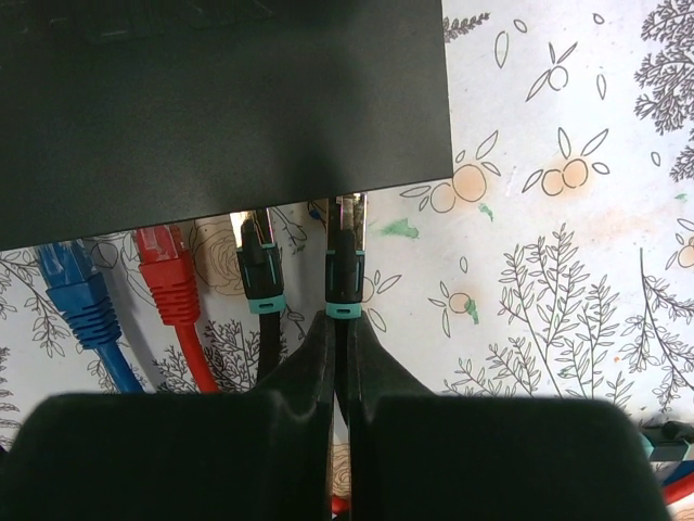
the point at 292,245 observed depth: 14 centimetres
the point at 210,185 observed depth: 11 centimetres
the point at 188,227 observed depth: 14 centimetres
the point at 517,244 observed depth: 15 centimetres
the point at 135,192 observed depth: 11 centimetres
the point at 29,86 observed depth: 10 centimetres
